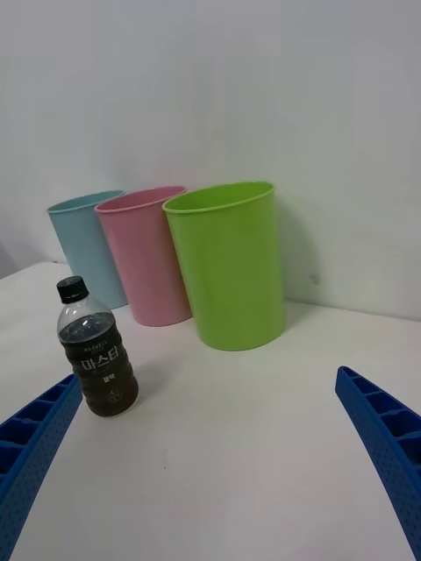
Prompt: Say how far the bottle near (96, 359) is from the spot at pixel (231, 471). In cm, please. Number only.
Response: 19.2

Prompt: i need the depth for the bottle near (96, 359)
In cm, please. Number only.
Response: 40.4

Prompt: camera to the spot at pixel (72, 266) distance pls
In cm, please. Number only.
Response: 70.8

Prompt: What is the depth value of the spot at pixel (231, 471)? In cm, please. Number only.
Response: 34.2

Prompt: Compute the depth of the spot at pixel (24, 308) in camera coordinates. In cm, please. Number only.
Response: 82.6

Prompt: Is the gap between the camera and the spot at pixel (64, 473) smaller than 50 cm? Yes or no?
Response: Yes

